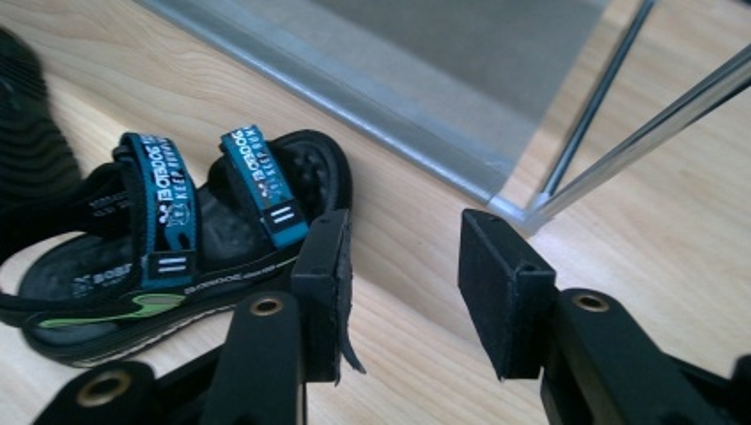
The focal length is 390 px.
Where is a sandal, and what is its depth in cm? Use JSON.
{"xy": [181, 247], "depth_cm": 16.2}
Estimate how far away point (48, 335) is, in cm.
18.7
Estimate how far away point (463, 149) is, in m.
0.270
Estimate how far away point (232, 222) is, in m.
0.220
